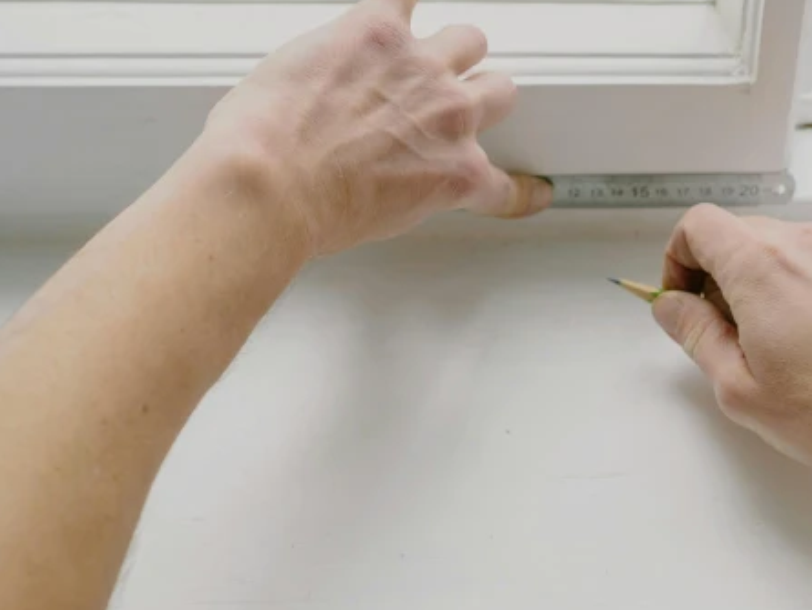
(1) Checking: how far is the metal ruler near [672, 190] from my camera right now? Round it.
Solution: 56 centimeters
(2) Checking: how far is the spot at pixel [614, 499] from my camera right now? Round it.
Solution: 47 centimeters
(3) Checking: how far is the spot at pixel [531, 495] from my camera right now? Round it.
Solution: 47 centimeters
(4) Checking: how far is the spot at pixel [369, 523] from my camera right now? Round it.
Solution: 46 centimeters
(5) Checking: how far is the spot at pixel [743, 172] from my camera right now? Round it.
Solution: 55 centimeters
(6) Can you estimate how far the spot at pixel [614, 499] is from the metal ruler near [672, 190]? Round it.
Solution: 15 centimeters
